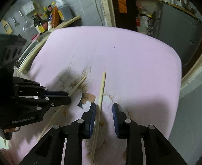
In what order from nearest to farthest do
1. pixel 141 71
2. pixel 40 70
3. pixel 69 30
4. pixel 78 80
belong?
pixel 141 71
pixel 78 80
pixel 40 70
pixel 69 30

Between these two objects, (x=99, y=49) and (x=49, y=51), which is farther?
(x=49, y=51)

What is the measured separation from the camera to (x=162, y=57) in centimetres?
13.2

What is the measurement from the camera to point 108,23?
0.456 meters

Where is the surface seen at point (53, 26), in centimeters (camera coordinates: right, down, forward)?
(-40.6, -47.2, 47.1)

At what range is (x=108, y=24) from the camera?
462 millimetres

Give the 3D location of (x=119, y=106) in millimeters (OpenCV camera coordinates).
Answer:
(28, 38, 120)

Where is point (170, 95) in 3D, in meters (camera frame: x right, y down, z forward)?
(0.119, 0.021, 0.099)

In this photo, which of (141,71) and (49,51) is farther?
(49,51)

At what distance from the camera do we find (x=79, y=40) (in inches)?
8.50

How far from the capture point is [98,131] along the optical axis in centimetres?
10.9

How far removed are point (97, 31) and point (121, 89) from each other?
0.185 m

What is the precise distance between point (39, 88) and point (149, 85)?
19.9cm

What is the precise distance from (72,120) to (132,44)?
0.200 metres

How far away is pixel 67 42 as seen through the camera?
22.7 centimetres

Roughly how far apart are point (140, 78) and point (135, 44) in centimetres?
8.7

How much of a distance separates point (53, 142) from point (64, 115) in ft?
0.312

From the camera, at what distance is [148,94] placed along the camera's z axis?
11.4 cm

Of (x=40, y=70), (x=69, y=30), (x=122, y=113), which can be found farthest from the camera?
(x=69, y=30)

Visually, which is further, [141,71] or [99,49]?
[99,49]

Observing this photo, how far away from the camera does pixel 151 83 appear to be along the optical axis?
12.0 cm

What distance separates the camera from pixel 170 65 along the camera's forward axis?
120mm

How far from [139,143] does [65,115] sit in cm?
13.2
